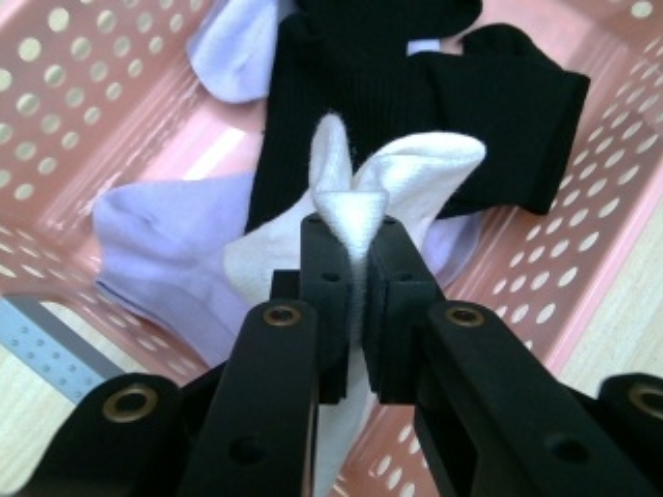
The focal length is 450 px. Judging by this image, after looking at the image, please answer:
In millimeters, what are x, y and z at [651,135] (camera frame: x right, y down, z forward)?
(118, -42, 168)

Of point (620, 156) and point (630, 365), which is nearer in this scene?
point (620, 156)

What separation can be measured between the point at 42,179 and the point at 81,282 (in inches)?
2.10

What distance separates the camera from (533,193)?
0.200 meters

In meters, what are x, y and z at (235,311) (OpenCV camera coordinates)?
(-0.045, 0.030, 0.209)

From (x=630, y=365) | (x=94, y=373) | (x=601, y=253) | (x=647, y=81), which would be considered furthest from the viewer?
(x=630, y=365)

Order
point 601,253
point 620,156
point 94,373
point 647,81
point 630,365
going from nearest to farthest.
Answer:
point 94,373 → point 601,253 → point 620,156 → point 647,81 → point 630,365

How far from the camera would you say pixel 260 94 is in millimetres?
215

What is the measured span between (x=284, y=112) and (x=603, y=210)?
5.64 inches

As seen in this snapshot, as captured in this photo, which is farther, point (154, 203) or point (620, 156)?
point (154, 203)

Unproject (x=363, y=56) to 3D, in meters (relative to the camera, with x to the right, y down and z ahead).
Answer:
(0.015, -0.087, 0.205)

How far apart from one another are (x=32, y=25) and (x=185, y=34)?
0.267ft

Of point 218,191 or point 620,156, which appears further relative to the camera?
point 218,191

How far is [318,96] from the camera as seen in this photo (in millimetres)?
215

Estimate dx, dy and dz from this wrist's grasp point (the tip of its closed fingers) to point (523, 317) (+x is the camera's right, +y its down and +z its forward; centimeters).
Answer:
(6.3, 1.8, 5.0)

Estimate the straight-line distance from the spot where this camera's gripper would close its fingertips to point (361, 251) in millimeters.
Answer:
14

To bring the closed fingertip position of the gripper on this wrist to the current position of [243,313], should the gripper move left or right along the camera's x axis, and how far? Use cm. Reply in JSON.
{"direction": "left", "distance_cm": 4.7}

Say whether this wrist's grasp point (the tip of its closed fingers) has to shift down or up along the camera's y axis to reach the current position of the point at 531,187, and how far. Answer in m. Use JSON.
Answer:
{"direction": "up", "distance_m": 0.034}

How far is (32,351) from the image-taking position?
0.125m

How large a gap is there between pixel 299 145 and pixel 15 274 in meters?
0.130

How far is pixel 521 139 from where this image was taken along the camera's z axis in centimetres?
20.7

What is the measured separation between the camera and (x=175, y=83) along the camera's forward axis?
0.750 ft

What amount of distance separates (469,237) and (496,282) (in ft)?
0.090

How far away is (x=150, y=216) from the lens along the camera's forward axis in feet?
0.688

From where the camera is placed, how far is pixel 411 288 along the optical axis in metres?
0.085

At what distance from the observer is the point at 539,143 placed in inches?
8.18

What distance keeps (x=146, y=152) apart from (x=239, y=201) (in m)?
0.055
